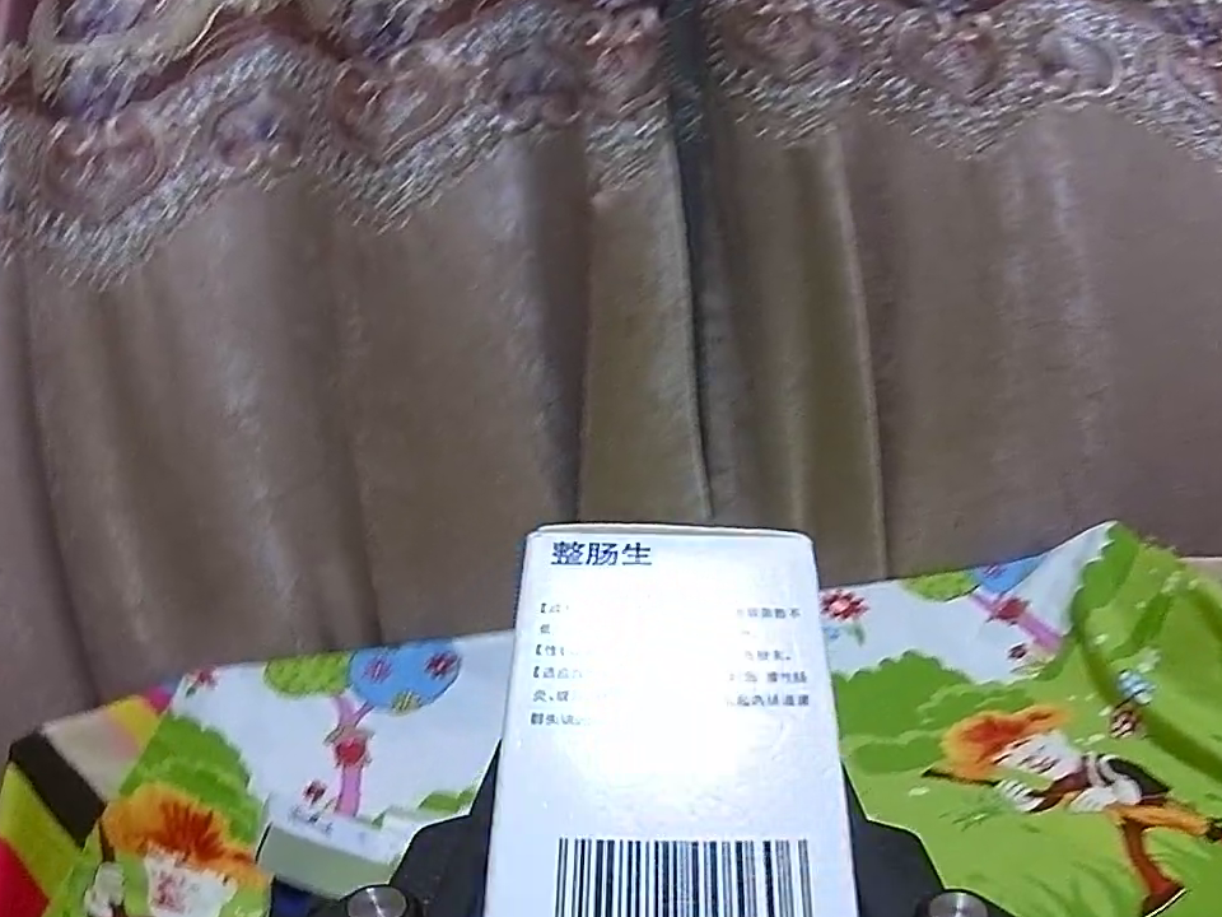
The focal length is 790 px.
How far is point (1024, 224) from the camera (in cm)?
64.8
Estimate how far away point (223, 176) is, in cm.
55.4
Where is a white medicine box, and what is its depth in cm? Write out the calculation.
Position in the image: (670, 768)
Endpoints: (496, 787), (844, 794)
Size in pixels = √((844 - 496)² + (794 - 787)²) = 348 px
Actual size ≈ 3.9 cm
Distance = focal length · actual size / size in pixels = 790 · 3.9 / 348 = 8.9 cm
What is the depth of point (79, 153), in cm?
44.2
